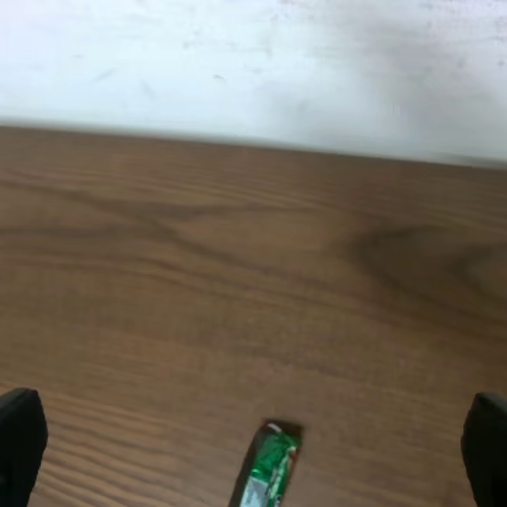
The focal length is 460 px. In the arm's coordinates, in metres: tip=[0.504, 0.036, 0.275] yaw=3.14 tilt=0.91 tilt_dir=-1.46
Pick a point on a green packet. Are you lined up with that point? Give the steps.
Green packet: pixel (266, 471)
Spot straight below the gripper: (301, 456)
Error right in the picture ≈ -0.024 m
Error up in the picture ≈ -0.010 m
Picture right, in the arm's axes = (cos(yaw), sin(yaw)) = (cos(3.14), sin(3.14)) = (-1.000, 0.002)
Picture up, in the arm's axes = (-sin(yaw), cos(yaw)) = (-0.002, -1.000)
Move = error right × picture right + error up × picture up = -0.024 × (-1.000, 0.002) + (-0.010) × (-0.002, -1.000) = (0.024, 0.010) m
New position = tip + move = (0.504, 0.036) + (0.024, 0.010) = (0.528, 0.046) m
Length of the move = √(0.024² + 0.010²) = 0.026 m
Lined up (within 0.02 m)? 0.026 ≥ 0.02, so no
